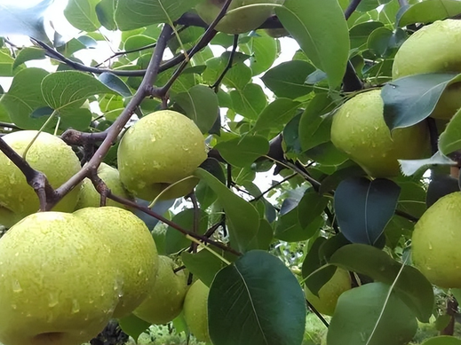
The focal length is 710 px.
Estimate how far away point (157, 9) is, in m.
0.631
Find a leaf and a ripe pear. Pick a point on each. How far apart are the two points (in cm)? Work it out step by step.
Leaf: pixel (318, 28), depth ≈ 59.2 cm
Ripe pear: pixel (125, 253), depth ≈ 51.2 cm
Gap across the image ≈ 23.0 cm
Depth gap = 59.2 - 51.2 = 8.0 cm
Straight-line distance = √(gap across the image² + depth gap²) = √(23.0² + 8.0²) = 24.4 cm
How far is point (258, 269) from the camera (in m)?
0.595
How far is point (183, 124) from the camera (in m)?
0.627
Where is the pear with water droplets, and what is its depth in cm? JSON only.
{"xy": [12, 183], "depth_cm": 56.6}
